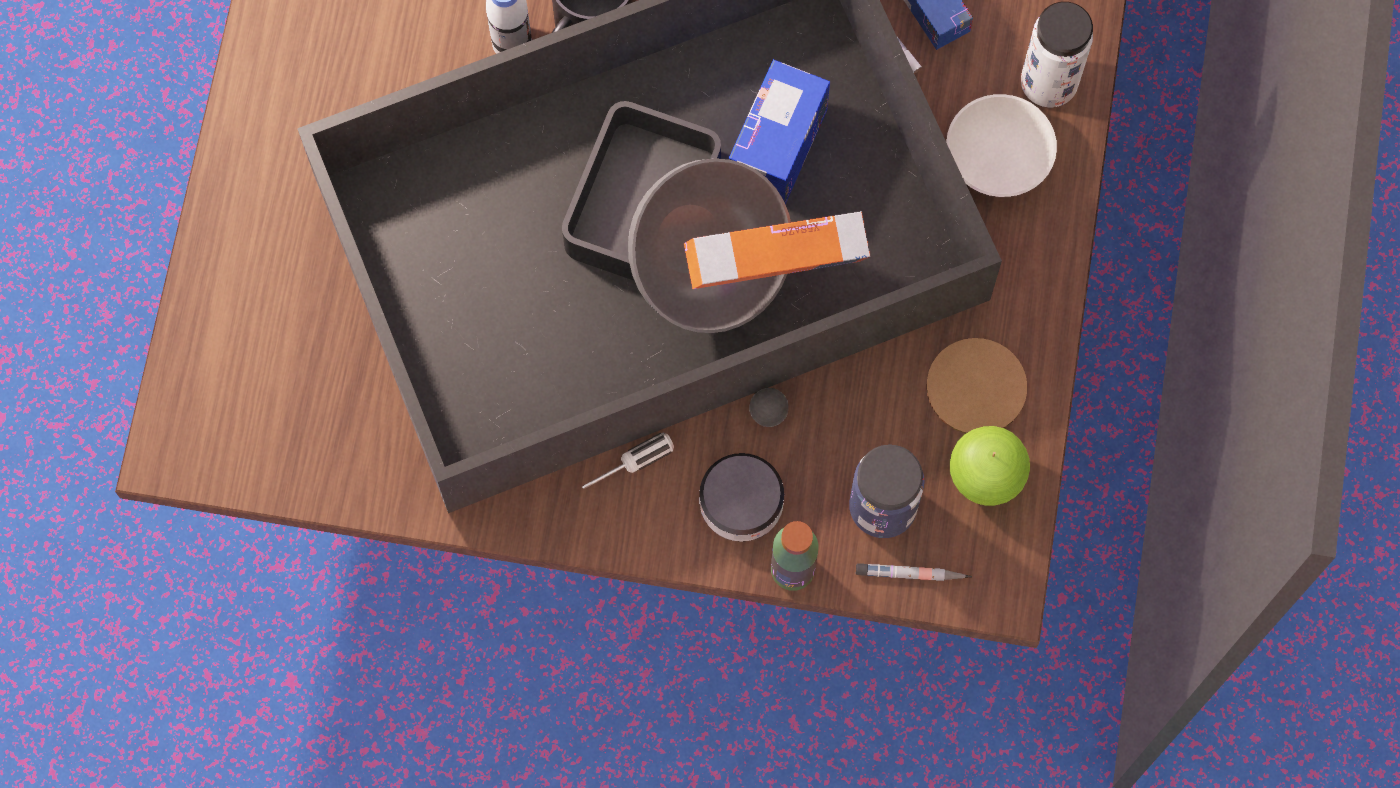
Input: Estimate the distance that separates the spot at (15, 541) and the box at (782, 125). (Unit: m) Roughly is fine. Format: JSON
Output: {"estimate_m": 1.2}
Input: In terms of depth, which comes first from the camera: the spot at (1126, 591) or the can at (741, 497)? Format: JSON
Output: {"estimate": "can at (741, 497)"}
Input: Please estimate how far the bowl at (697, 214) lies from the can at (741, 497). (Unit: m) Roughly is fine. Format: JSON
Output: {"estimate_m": 0.3}
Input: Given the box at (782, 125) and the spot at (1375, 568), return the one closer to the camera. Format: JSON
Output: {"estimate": "box at (782, 125)"}
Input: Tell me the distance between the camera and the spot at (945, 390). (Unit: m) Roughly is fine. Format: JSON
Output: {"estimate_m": 2.9}
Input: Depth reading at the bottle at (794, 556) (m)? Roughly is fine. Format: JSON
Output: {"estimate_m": 2.7}
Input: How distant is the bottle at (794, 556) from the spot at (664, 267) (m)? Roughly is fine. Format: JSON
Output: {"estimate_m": 0.3}
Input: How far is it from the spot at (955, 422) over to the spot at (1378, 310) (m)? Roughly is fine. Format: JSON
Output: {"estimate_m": 1.0}
